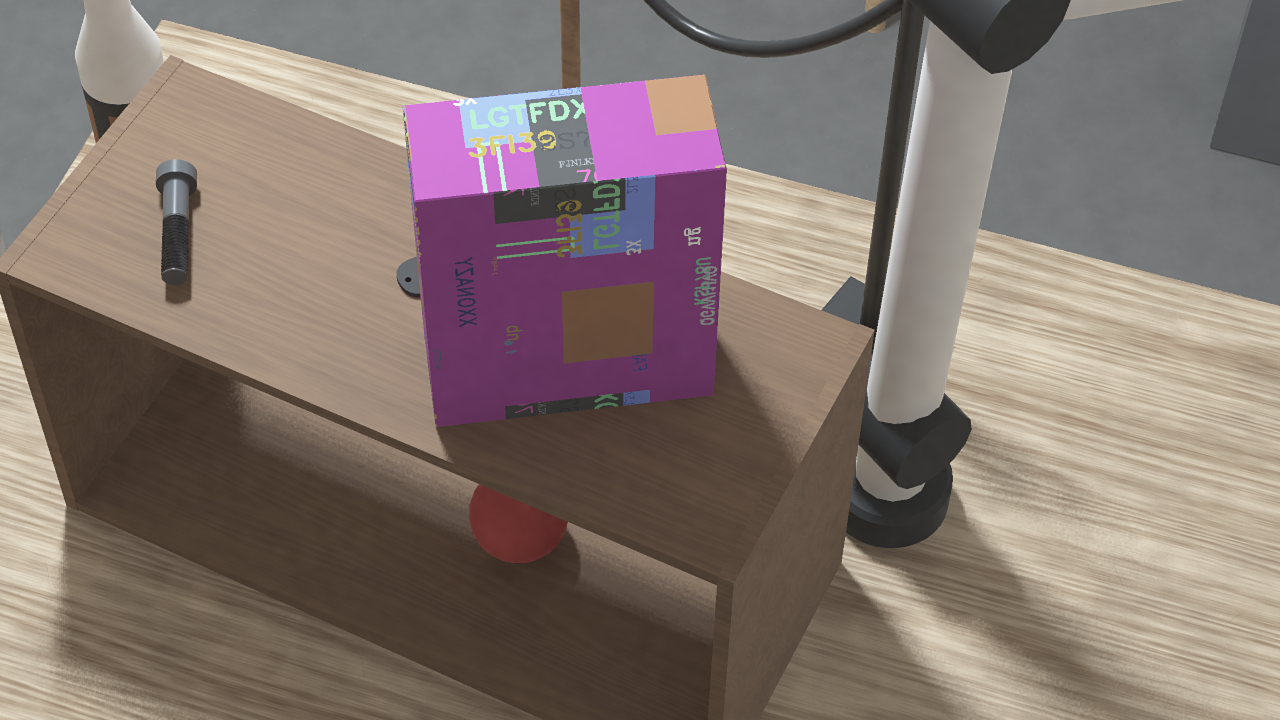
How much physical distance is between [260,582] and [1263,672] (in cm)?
66.1

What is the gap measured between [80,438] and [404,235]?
301mm

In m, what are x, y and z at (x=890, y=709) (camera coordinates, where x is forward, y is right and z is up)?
(1.622, 0.162, -0.226)

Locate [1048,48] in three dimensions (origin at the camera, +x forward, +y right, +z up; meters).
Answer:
(3.206, 0.521, 0.398)

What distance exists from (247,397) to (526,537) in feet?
0.820

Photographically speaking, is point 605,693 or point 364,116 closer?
point 605,693

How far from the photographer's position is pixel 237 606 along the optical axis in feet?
5.456

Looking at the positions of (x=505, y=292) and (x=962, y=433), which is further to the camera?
(x=962, y=433)

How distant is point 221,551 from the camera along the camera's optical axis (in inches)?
66.02

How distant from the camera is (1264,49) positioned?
295.1cm

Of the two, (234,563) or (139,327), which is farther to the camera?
(234,563)

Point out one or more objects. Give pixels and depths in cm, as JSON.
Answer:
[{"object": "box", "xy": [568, 247], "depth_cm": 132.4}]

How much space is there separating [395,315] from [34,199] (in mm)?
1668

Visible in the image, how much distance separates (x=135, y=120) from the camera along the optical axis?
1.574 m

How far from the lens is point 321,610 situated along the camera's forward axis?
1651 millimetres

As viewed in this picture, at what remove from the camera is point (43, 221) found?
4.999ft

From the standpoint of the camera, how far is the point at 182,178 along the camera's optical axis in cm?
152.2

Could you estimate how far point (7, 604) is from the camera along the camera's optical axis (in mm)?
1662
